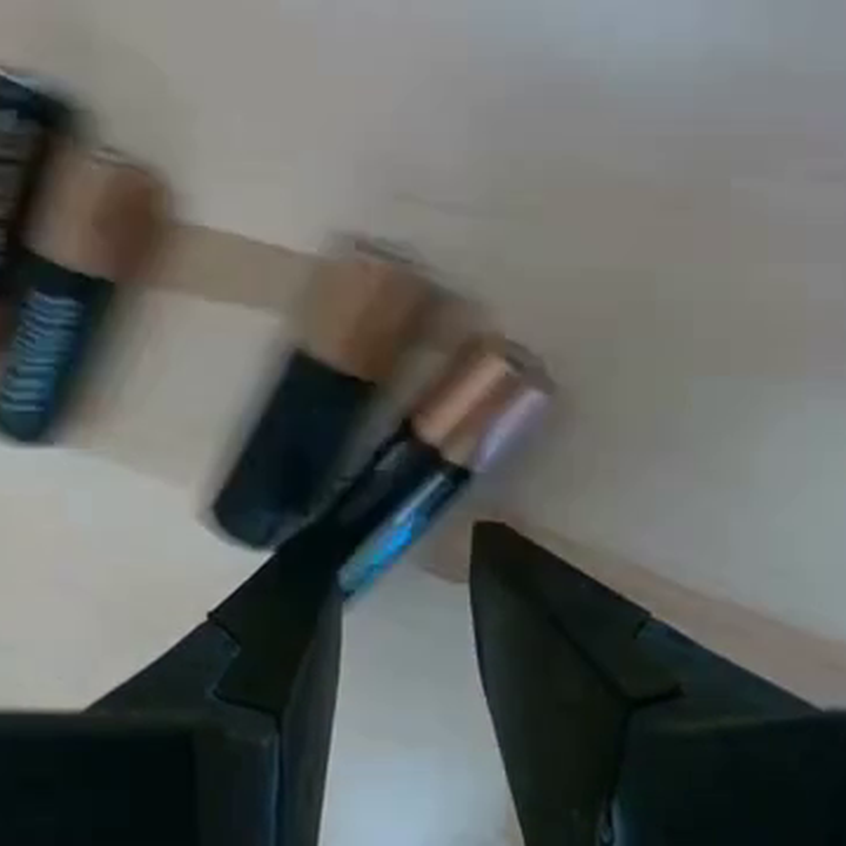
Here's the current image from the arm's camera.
If this photo were printed mirror-reversed across a two-page spread, which page would the dark copper-ended battery at pixel 22,125 be on, left or right? right
After mirroring the image left-to-right, would the dark copper-ended battery at pixel 22,125 sit to the right or left of the copper-tipped battery at pixel 360,309? right
